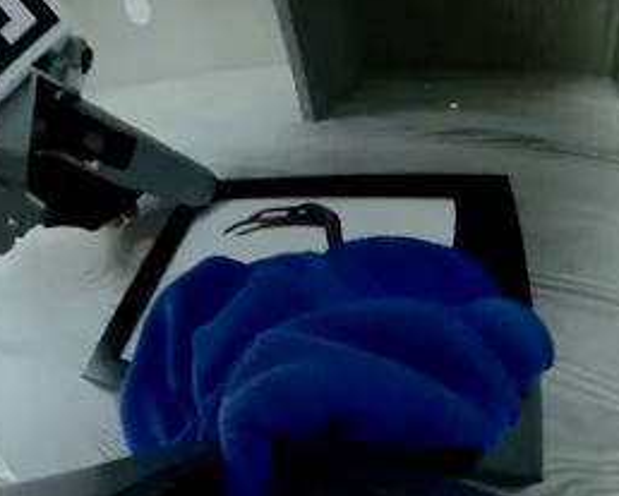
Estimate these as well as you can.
lens-to-spot at pixel 555,70 distance: 285 mm.
lens-to-spot at pixel 128,178 distance: 183 mm.
lens-to-spot at pixel 567,159 distance: 215 mm.
lens-to-spot at pixel 111,478 distance: 66 mm.
lens-to-spot at pixel 68,240 distance: 260 mm.
